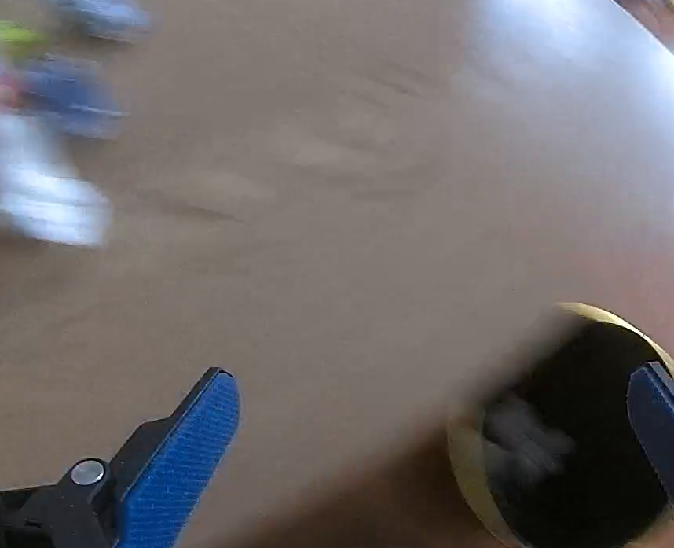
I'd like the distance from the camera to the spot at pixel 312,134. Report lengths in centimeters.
Around 28cm.
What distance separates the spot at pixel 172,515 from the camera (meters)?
Roughly 0.08m from the viewpoint.
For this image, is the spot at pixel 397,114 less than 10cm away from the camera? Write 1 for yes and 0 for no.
0
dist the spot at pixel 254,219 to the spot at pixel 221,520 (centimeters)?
Roughly 15cm.
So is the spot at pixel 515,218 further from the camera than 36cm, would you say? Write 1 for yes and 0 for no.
0
